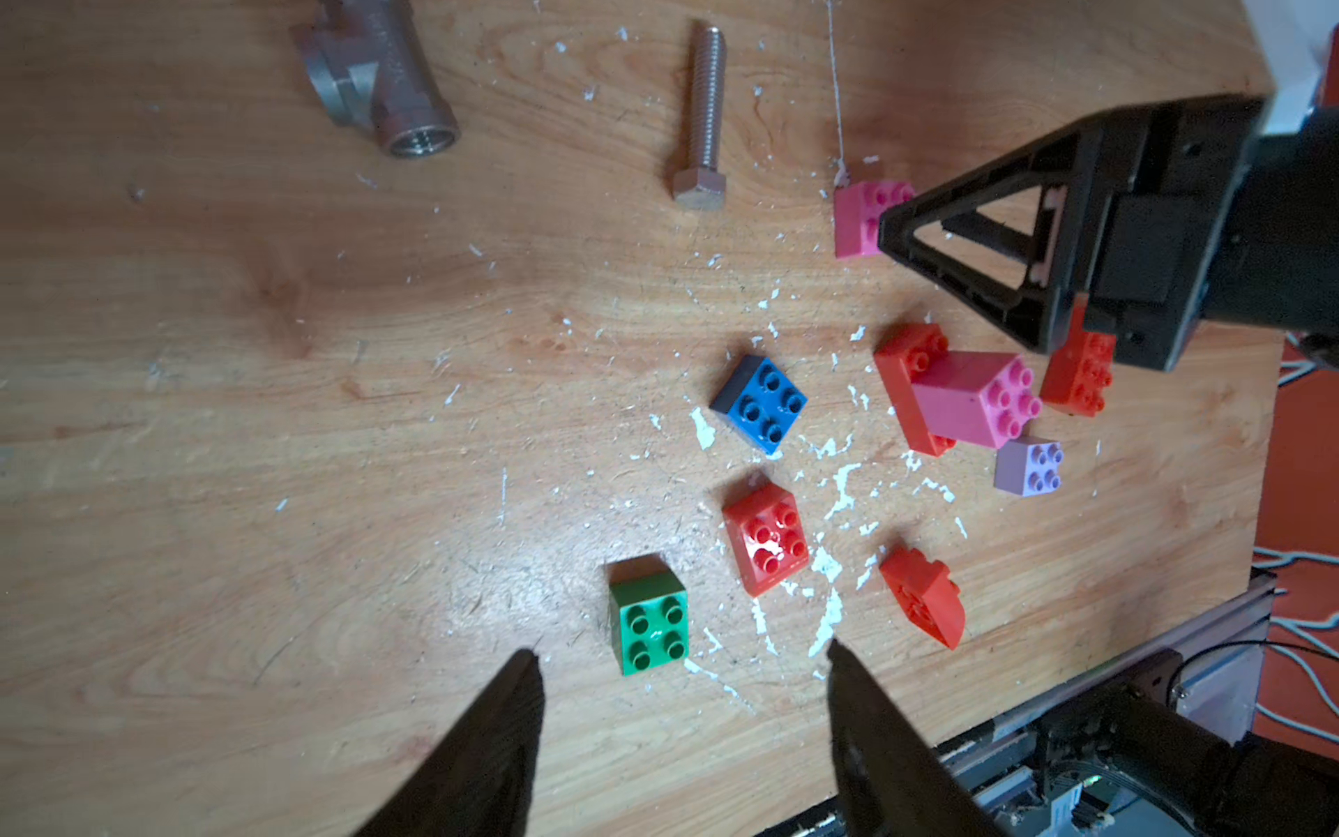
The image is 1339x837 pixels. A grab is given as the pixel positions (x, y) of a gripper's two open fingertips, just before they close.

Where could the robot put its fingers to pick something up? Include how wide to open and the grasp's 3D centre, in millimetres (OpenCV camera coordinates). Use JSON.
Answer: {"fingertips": [[587, 631], [697, 601]], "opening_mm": 54, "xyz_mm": [-14, 92, 220]}

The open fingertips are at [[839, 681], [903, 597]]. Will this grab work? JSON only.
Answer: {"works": false, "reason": "finger_hits_object"}

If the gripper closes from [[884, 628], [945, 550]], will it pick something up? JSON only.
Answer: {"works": true}

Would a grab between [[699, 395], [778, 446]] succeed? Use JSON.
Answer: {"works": true}

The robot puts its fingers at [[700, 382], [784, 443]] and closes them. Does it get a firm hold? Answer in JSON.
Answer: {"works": true}

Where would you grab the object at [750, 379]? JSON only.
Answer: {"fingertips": [[698, 467], [789, 330]]}

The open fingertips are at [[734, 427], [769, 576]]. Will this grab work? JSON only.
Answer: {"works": false, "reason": "blocked"}

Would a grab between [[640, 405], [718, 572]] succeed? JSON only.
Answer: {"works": false, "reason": "misses"}

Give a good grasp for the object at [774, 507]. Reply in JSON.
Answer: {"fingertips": [[718, 566], [803, 513]]}

